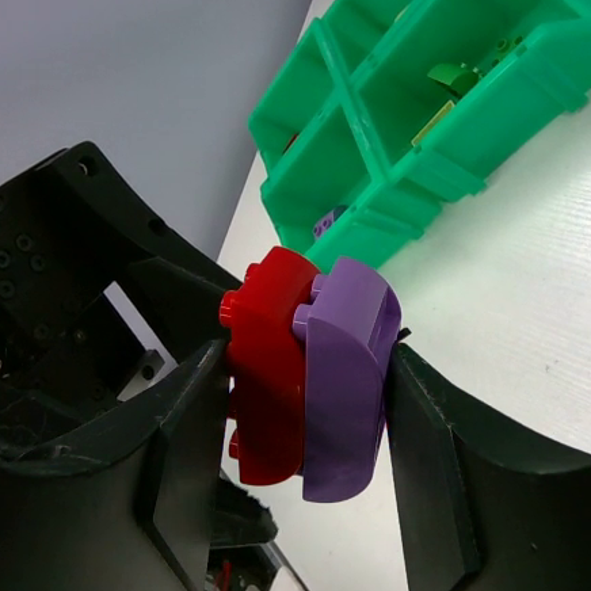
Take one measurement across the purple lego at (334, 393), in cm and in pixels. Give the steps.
Physical size: about 6.9 cm
Opposite edges: (317, 502), (356, 262)
Size in pixels = sqrt((356 - 317)^2 + (502 - 262)^2) = 243 px
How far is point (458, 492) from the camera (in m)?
0.072
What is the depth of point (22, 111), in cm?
61.8
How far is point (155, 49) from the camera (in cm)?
67.5
